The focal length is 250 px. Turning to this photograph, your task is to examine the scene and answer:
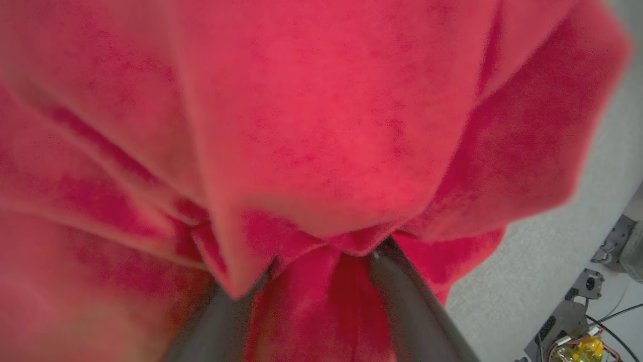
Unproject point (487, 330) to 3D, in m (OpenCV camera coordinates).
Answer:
(0.107, 0.100, 0.152)

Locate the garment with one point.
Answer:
(321,126)

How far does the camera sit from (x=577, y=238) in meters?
0.164

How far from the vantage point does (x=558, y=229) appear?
15.6cm

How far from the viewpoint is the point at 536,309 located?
16.5 centimetres

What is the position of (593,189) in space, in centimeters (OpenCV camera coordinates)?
(18.6, 1.1, 15.9)

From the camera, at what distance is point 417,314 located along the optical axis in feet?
0.200

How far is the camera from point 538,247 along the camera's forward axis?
15.3 centimetres

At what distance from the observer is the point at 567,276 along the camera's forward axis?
0.168 metres

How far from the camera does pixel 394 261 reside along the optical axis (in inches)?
2.95

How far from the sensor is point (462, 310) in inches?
5.64
